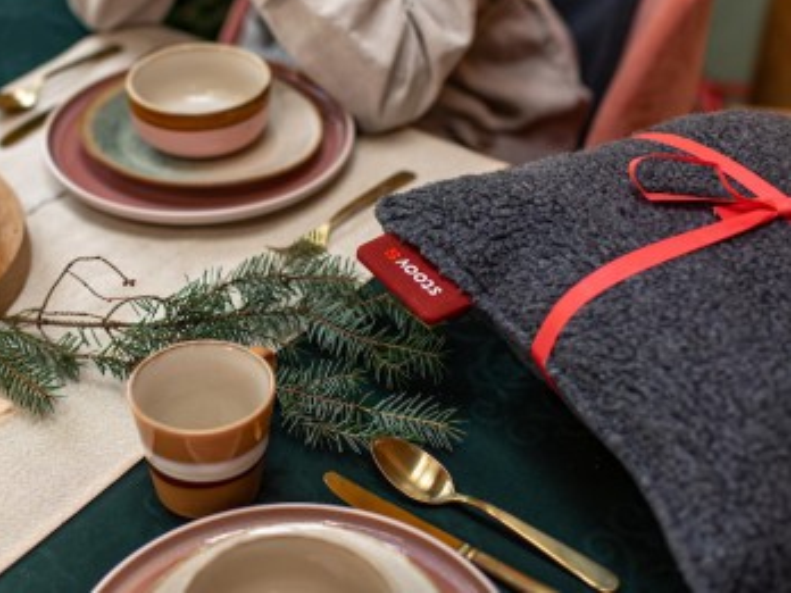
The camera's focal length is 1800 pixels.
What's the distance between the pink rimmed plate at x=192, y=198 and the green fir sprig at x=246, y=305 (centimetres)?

17.4 cm

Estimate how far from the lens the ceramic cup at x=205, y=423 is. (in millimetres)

1114 mm

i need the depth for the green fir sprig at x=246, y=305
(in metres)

1.231 m

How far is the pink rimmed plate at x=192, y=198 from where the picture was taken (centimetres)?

138.2 cm

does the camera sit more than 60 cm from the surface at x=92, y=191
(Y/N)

Y

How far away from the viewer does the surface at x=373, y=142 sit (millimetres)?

1465 mm

